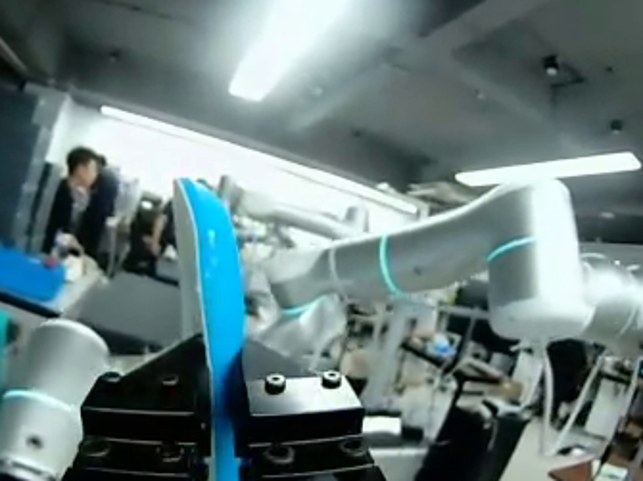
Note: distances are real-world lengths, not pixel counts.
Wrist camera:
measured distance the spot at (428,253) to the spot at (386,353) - 1.77 meters
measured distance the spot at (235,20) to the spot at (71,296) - 2.55 meters
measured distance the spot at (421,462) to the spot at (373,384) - 0.55 meters
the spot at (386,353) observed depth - 2.15 meters
